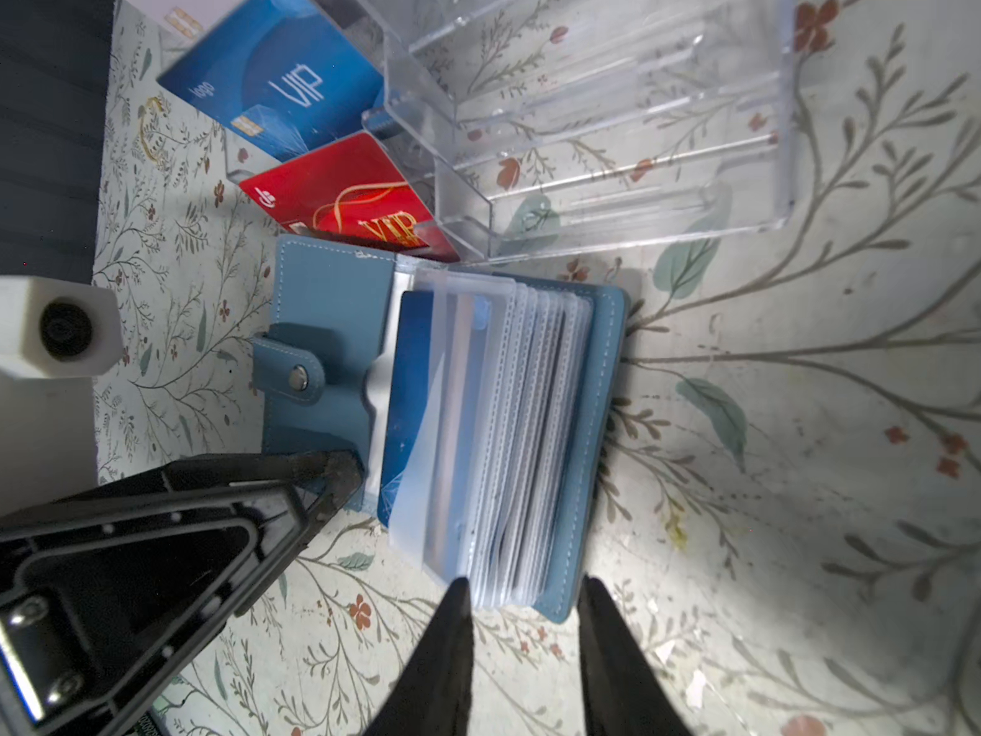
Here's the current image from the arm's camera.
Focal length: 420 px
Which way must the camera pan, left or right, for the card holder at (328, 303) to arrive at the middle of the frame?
left
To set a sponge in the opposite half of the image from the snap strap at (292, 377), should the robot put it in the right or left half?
right
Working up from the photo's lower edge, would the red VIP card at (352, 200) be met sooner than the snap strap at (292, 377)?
no
